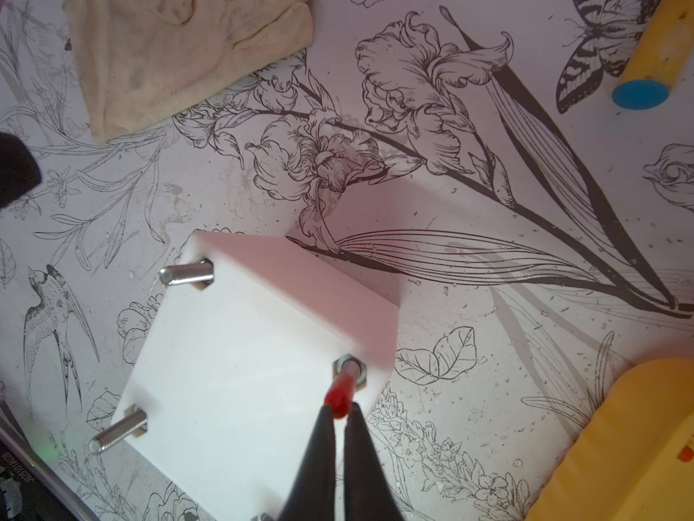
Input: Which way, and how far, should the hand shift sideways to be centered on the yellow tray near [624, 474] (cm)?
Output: right by 14.4 cm
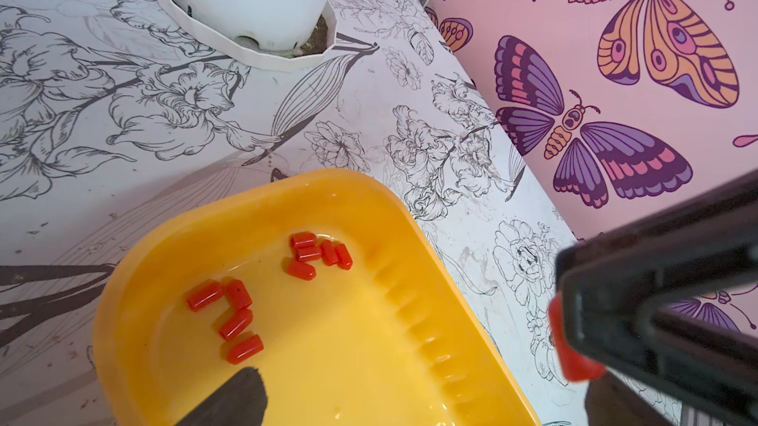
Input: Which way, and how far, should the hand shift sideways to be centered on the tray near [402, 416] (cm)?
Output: left by 1.7 cm
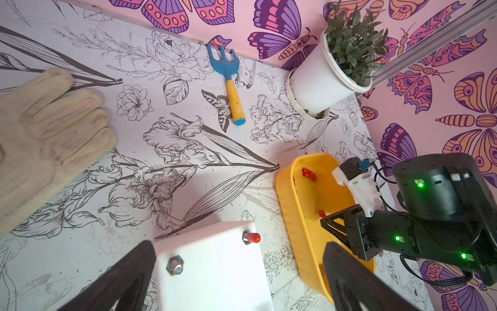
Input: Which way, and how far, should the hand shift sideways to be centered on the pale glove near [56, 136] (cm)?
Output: left by 24.1 cm
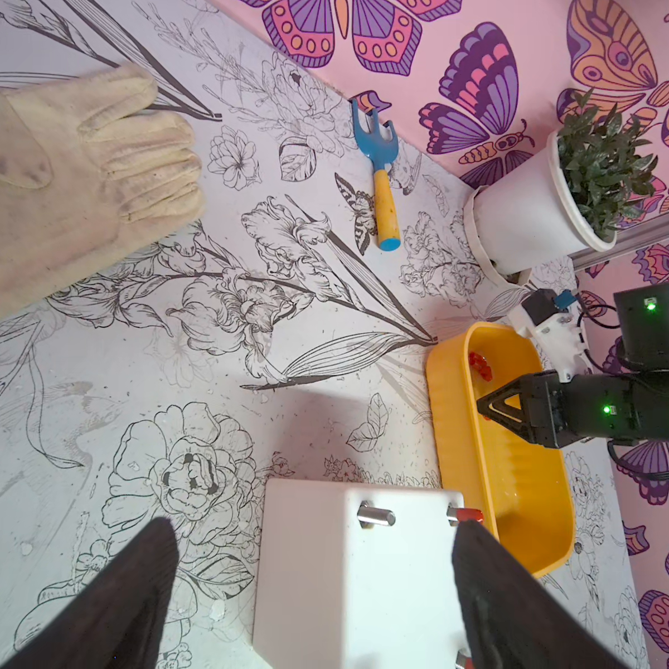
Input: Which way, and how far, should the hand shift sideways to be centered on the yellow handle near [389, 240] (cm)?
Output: right by 8.4 cm
